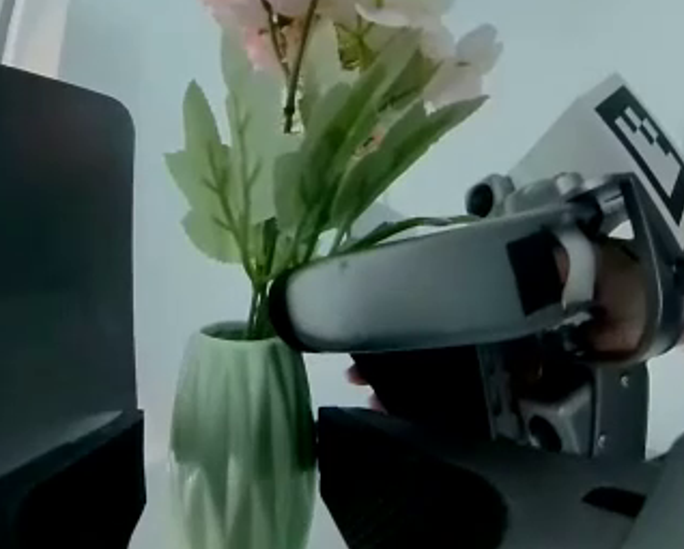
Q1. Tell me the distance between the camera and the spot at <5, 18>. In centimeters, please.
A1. around 20cm

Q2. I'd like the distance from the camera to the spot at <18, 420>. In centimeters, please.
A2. around 11cm

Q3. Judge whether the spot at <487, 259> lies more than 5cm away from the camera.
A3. yes

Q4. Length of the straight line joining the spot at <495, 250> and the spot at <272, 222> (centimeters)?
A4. around 6cm

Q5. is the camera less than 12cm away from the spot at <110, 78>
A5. no

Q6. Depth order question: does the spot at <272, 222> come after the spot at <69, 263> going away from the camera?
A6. no

